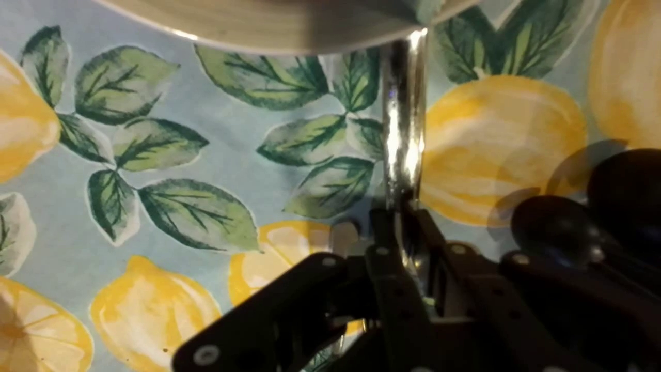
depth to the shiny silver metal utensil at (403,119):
15 cm
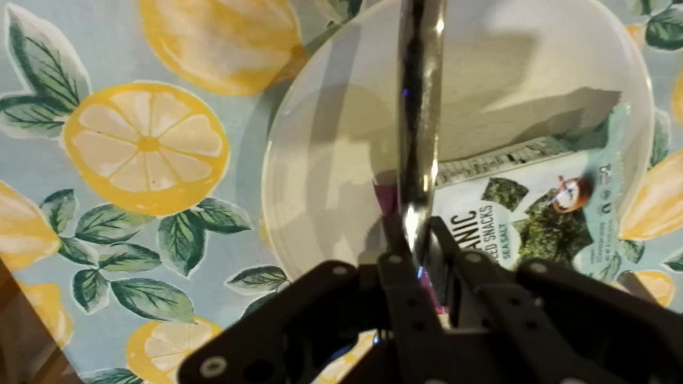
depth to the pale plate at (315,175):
21 cm
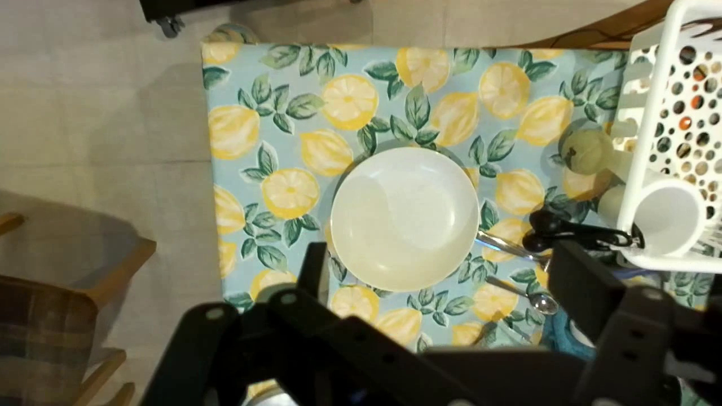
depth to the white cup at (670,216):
59 cm
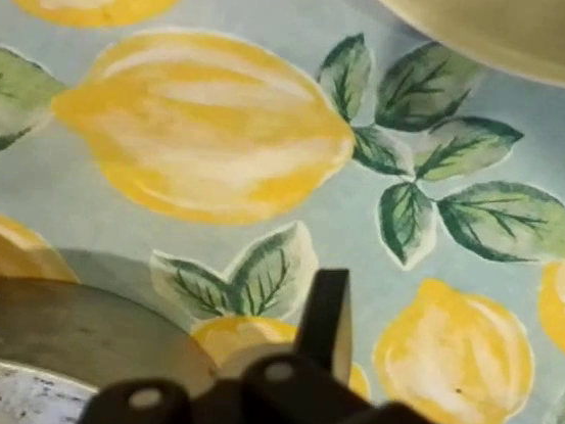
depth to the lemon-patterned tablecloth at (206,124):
25 cm
